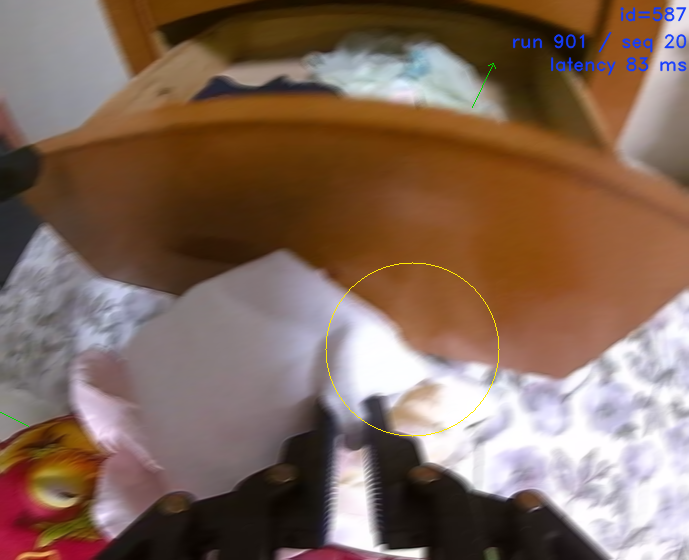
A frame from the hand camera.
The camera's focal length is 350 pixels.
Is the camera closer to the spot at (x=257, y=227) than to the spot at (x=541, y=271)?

no

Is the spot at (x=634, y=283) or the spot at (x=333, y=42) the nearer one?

The spot at (x=634, y=283) is closest.

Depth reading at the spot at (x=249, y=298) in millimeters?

135mm from the camera.

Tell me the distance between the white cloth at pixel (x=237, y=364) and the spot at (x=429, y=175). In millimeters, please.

Best guess: 95mm.

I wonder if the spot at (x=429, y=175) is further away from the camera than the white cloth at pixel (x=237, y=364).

no

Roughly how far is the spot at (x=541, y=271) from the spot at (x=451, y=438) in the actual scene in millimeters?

About 110mm.

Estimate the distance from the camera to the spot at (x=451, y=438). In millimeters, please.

About 171mm from the camera.

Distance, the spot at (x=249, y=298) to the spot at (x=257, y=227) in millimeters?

29mm or so.

